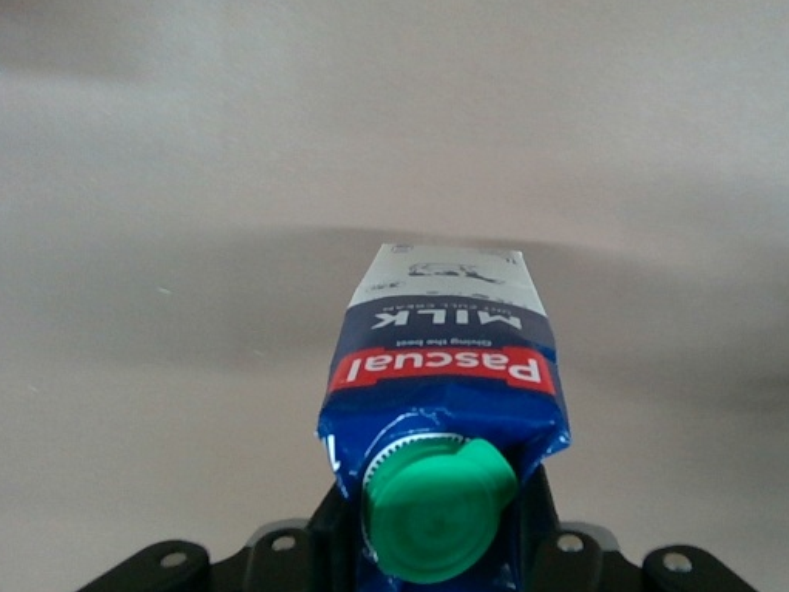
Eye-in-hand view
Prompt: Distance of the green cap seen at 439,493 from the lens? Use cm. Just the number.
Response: 13.0

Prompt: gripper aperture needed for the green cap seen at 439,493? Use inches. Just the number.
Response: 1.2

